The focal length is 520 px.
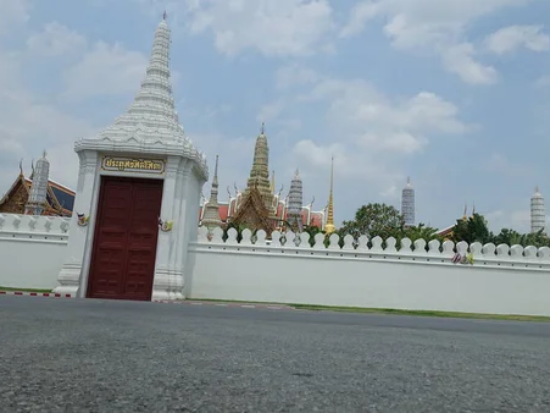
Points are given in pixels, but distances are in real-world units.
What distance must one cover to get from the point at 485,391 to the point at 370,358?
3.12ft

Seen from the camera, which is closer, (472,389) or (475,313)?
(472,389)

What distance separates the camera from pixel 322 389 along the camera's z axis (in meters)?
2.11

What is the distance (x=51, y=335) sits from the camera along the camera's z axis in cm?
355

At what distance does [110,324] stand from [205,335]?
41.3 inches

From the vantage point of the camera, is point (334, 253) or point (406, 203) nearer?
point (334, 253)

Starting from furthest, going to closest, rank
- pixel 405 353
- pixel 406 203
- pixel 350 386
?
1. pixel 406 203
2. pixel 405 353
3. pixel 350 386

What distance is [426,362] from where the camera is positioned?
300 cm

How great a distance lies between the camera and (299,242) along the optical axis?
13158 millimetres

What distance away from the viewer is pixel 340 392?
2051 millimetres

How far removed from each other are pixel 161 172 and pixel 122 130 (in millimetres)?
1622

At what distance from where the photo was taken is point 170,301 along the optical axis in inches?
464

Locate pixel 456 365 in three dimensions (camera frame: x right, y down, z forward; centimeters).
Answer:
(102, 90, 289)

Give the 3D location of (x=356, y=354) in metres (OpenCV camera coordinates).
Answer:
(0.50, 0.91, 3.20)

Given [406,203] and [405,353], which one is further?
[406,203]

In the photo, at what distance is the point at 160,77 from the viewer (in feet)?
52.1

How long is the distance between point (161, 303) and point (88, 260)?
3.27 meters

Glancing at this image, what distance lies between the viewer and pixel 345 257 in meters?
12.9

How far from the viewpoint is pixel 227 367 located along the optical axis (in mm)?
2554

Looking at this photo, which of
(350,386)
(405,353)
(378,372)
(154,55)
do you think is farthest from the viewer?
(154,55)

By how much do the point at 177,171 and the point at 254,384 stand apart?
11079 mm

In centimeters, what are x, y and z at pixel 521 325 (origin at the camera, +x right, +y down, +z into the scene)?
(402, 194, 832)

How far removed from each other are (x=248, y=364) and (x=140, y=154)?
10879mm
